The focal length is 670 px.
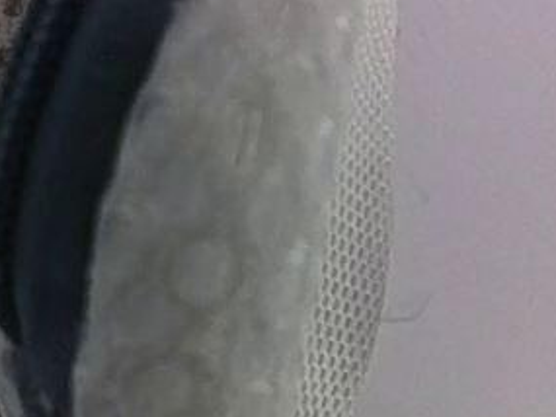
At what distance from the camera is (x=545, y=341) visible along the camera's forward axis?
76.8cm

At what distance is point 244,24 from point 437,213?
0.765 meters

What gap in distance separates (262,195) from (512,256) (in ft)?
2.554

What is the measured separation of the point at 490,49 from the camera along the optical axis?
0.789 metres

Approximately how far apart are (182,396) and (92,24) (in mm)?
33

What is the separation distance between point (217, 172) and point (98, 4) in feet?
0.055

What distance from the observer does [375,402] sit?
795mm

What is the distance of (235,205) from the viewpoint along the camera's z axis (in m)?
0.055

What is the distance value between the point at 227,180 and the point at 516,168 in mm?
785

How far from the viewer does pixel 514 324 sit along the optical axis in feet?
2.541

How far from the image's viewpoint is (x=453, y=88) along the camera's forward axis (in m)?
0.795

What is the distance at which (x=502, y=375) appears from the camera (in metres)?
0.775

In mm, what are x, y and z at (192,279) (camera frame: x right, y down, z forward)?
(-7, 6, 55)

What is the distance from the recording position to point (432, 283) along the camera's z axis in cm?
79.0

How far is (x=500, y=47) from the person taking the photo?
0.787 meters

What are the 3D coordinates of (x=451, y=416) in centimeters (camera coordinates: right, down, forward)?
(21.9, 25.3, 78.2)

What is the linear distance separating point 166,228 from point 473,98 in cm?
79.0

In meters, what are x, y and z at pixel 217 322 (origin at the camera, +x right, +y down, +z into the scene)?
(-0.005, 0.010, 0.056)
